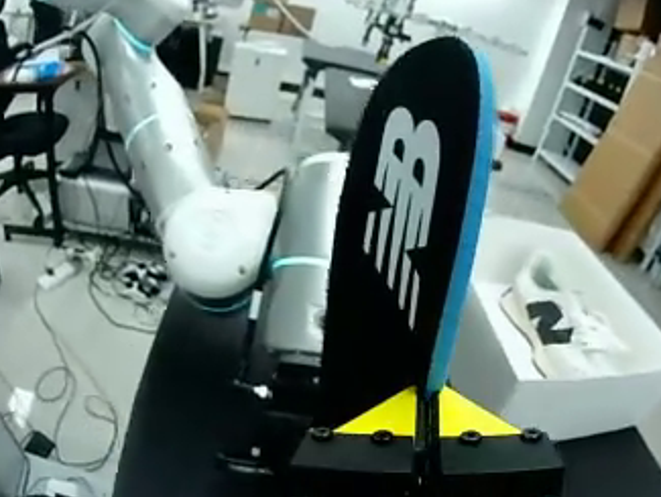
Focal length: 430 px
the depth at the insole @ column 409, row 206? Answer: approximately 12.3 cm
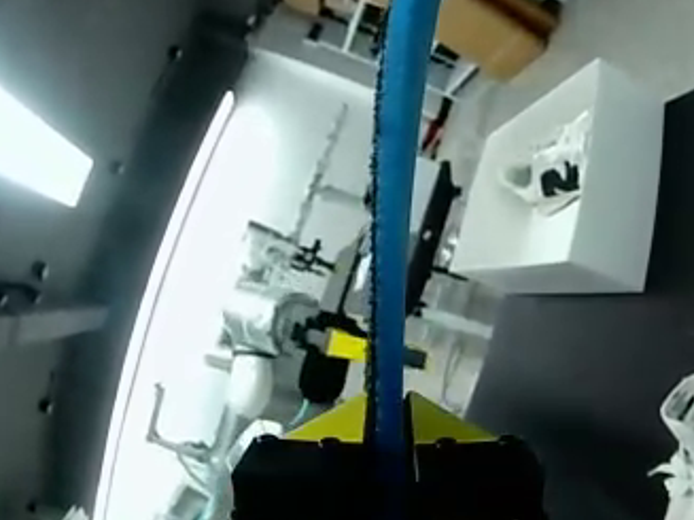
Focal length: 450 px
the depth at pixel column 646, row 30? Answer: approximately 169.9 cm
